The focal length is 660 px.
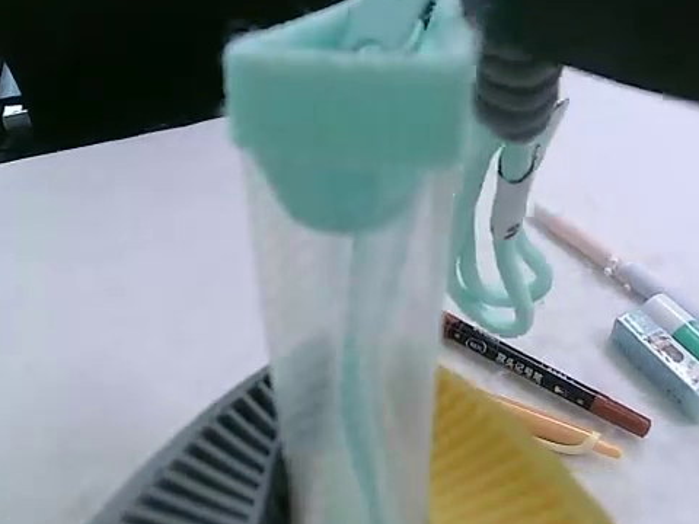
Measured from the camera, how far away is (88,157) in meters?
0.453

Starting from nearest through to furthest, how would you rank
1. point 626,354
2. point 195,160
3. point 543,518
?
point 543,518
point 626,354
point 195,160

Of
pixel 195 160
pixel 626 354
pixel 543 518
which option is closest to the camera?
pixel 543 518

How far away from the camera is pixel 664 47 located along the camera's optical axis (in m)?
0.062

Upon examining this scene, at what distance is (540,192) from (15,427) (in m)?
0.309

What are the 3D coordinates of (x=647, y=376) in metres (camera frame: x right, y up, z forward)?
(0.135, -0.052, 0.295)

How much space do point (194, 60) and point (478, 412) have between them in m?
0.576

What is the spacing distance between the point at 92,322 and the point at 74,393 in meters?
0.044

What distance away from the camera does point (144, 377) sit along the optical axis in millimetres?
315

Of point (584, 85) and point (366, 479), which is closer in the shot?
point (366, 479)

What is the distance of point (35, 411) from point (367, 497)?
0.751ft

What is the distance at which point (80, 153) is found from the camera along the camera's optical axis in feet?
1.502

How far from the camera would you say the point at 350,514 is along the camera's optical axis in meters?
0.132

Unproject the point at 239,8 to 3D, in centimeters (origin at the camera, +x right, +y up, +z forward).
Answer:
(-10.2, 23.6, 61.1)

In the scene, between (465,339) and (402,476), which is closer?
(402,476)

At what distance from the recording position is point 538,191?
40.5cm

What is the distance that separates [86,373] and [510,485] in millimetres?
250

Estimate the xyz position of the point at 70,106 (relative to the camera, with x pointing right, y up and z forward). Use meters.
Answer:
(-0.276, 0.154, 0.665)

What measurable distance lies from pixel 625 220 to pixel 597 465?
168 millimetres

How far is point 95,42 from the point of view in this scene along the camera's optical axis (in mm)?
608

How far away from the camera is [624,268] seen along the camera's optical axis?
0.340 metres

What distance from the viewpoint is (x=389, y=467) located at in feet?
0.430

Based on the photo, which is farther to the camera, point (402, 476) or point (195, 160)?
point (195, 160)
